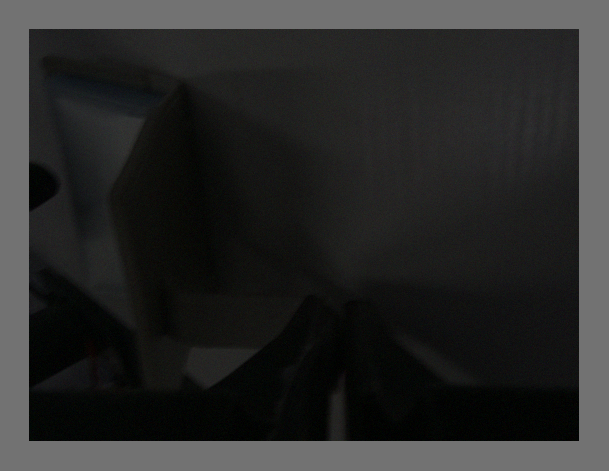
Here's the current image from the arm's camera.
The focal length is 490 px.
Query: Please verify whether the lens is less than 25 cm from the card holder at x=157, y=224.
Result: yes
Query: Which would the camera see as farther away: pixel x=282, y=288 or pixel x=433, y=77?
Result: pixel x=282, y=288
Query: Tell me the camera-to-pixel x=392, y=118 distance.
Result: about 11.9 cm
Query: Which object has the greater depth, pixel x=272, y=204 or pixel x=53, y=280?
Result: pixel x=53, y=280
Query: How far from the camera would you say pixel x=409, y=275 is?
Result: about 13.6 cm
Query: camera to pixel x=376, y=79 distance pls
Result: about 11.8 cm
